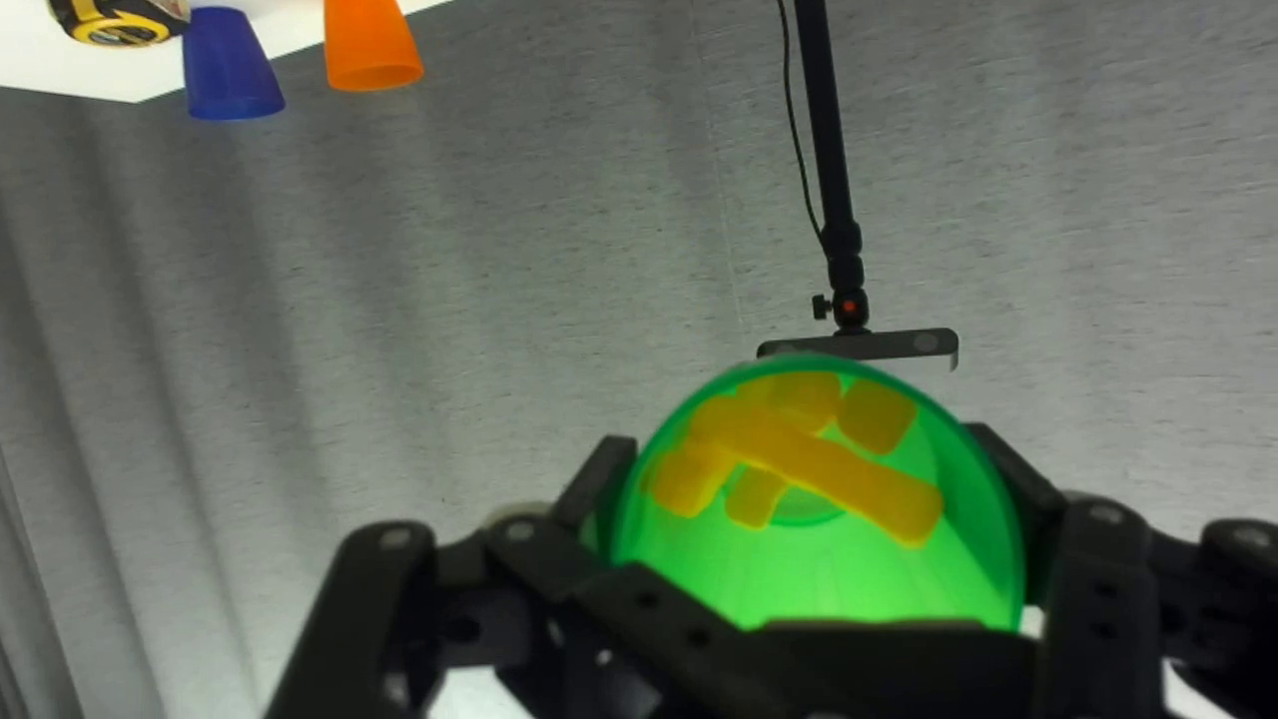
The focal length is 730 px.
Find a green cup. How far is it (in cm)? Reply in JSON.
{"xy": [799, 580], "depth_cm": 18.0}
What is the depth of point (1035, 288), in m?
1.036
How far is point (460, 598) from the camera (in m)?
0.111
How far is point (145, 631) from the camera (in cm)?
163.8
